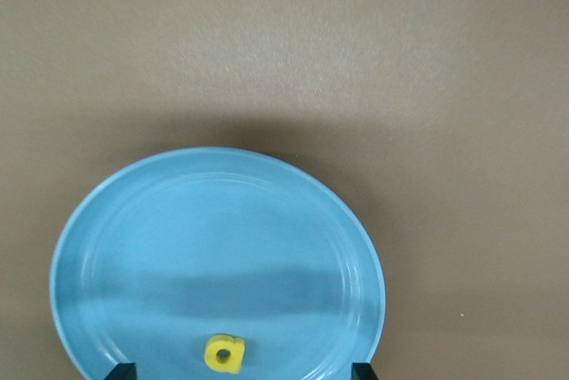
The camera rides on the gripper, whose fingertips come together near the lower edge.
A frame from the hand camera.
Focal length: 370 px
the blue plate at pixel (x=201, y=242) depth estimate (inches): 8.9
wrist-cam vertical offset from the gripper's centerline to the blue plate (inches; count down as positive): -2.0
the blue plate L/R of the jaws: left
